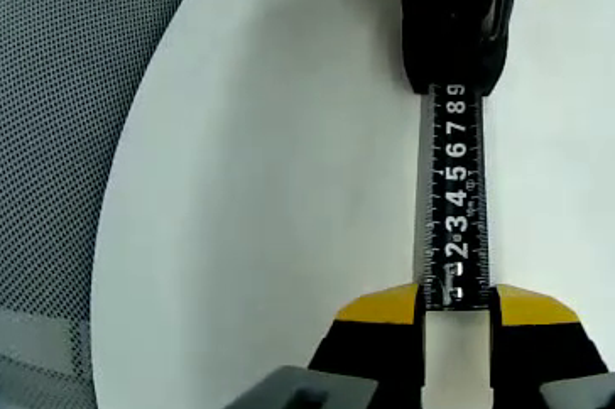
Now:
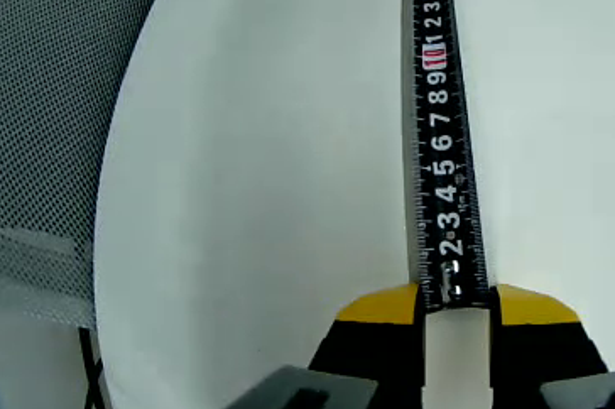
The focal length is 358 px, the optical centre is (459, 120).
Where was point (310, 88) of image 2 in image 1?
[308, 306]
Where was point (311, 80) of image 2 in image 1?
[310, 295]
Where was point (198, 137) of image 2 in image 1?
[188, 324]
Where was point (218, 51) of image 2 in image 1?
[199, 219]
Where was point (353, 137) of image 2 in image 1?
hidden
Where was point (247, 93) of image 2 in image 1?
[236, 291]
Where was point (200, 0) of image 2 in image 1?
[177, 129]
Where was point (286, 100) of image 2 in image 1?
[282, 314]
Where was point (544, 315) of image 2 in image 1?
on the gripper
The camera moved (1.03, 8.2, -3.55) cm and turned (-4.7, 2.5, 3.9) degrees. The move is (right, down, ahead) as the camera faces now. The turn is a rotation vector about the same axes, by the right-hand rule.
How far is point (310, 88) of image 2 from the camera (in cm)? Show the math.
Match in image 1: (308, 306)
Lens distortion: too large to triangulate
Depth ~ 15.7 cm
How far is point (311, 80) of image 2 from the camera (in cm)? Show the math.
Match in image 1: (310, 295)
Lens distortion: too large to triangulate
Depth ~ 15.8 cm
